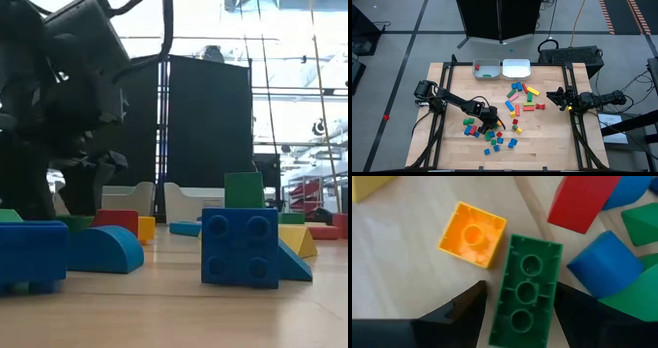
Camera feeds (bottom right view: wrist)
Query: I'm teleoperating. How do I nudge the gripper in its own frame to get to the orange square brick at (x=473, y=234)?
Result: 0.031 meters left / 0.039 meters up / 0.004 meters forward.
Query: Please report the distance between the fingertips and the green rectangular plastic brick at (x=525, y=290).
Result: 0.022 meters.
